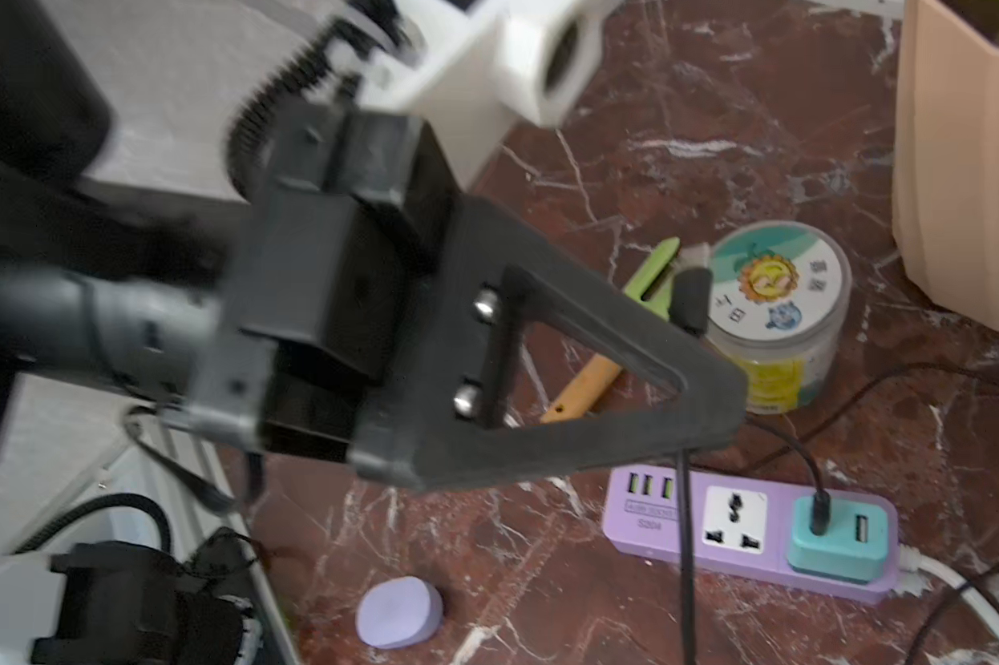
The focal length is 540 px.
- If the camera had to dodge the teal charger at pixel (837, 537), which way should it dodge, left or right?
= left
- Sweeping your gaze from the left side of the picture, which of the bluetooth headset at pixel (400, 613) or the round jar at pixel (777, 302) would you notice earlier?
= the bluetooth headset
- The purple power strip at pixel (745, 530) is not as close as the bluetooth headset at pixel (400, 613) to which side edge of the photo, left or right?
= left
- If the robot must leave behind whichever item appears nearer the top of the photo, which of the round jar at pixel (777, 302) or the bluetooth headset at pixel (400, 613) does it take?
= the bluetooth headset
